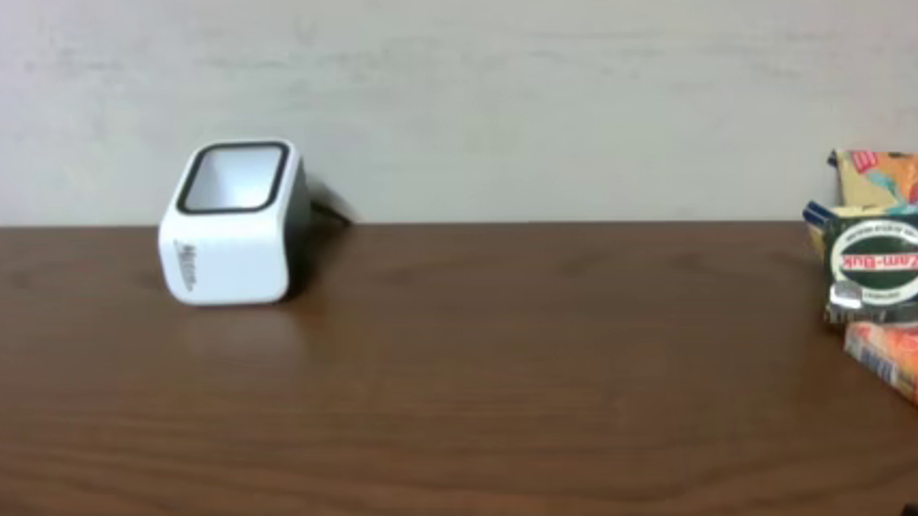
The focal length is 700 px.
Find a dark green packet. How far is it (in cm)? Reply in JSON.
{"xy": [882, 266], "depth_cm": 41.4}
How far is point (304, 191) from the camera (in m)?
0.55
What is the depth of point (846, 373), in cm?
41.4
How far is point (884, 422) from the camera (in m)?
0.38
